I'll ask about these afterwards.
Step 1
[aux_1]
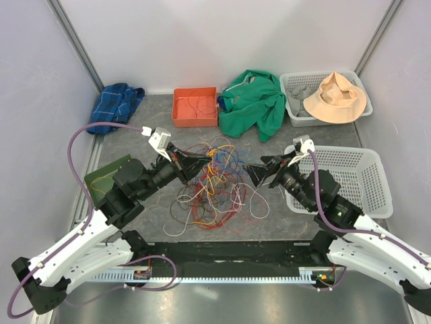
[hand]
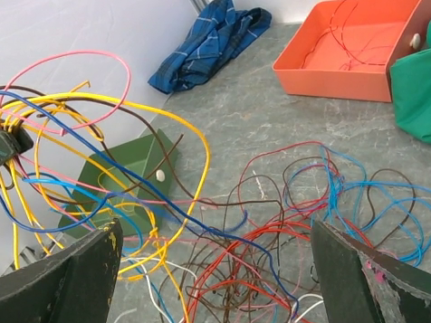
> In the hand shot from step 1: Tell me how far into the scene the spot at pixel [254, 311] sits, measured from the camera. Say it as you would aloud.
Four hundred seventeen millimetres.
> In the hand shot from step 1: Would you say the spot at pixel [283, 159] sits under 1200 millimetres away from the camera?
Yes.
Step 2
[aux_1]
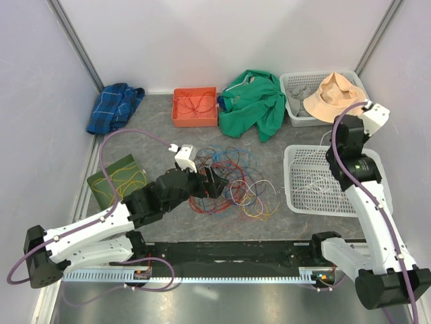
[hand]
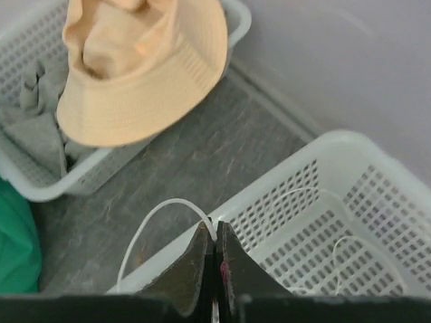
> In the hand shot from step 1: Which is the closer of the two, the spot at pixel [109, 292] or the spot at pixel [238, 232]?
The spot at pixel [109, 292].
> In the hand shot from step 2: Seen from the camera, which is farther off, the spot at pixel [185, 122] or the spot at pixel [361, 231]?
The spot at pixel [185, 122].
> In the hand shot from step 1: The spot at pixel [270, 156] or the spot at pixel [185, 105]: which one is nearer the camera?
The spot at pixel [270, 156].
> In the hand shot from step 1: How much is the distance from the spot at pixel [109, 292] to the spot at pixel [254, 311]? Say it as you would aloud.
Three hundred twenty-nine millimetres.
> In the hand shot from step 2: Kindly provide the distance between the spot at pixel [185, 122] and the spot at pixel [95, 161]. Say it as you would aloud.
One hundred sixty-eight millimetres.
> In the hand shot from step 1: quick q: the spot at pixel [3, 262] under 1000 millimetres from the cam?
Yes.
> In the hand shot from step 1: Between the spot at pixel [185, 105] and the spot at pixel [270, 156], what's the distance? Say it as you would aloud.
Three hundred two millimetres.
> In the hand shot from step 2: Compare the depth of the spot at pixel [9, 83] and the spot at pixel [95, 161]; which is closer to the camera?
The spot at pixel [95, 161].
